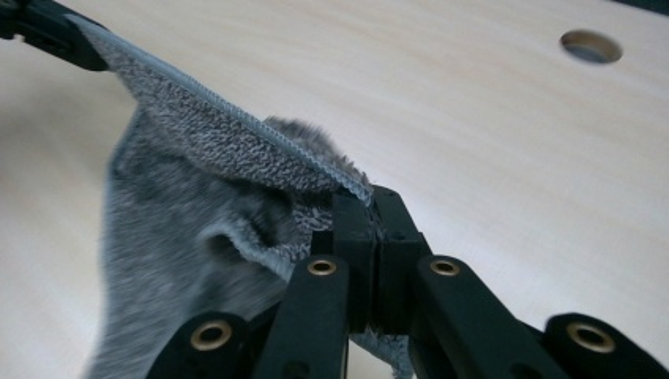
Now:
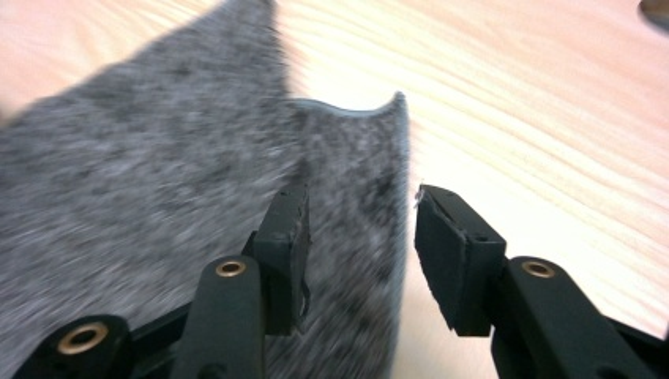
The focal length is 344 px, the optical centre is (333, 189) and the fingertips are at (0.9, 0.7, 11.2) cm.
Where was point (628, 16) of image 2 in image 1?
[552, 48]
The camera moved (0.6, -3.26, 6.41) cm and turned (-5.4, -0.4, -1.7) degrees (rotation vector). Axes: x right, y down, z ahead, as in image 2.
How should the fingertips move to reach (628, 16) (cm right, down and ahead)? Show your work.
Match in image 1: (552, 48)
Lens distortion: small
Without the rotation = (552, 48) rotated by (5.4, 0.4, 1.7) degrees = (570, 15)
Disparity in x = 570 - 628 = -58 px
Pixels from centre = 570 - 333 = 237 px
Depth = (focal length * move right - pixels from centre * move ahead) / disparity = (344 * 0.6 - 237 * 6.41) / (-58) = (206.4 - 1519.17) / (-58) = -1312.77 / (-58) = 22.6 cm
Right of the camera = (x - centre x) * depth / focal length = (628 - 333) * 22.6 / 344 = 19.4 cm
Down from the camera = (y - centre y) * depth / focal length = (16 - 189) * 22.6 / 344 = -11.4 cm
From the fingertips = (right, down, depth) - fingertips = (19.4, -11.4, 22.6) - (0.9, 0.7, 11.2) = (18.5, -12.1, 11.4) cm
Between the fingers? no
